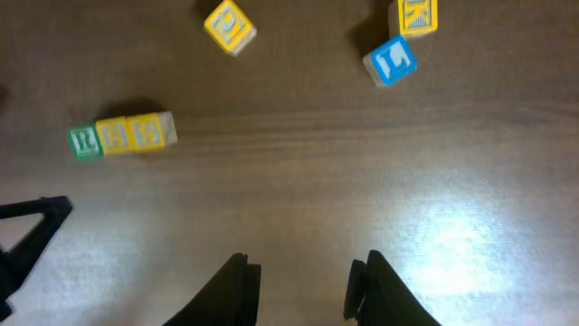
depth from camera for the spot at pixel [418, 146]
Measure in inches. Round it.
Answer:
12 inches
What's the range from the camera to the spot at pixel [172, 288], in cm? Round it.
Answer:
35 centimeters
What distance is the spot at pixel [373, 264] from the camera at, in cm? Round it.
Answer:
8 centimeters
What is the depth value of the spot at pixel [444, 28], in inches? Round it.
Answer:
10 inches
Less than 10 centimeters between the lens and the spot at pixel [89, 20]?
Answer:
no
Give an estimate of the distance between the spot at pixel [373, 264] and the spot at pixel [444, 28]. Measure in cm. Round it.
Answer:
27 centimeters
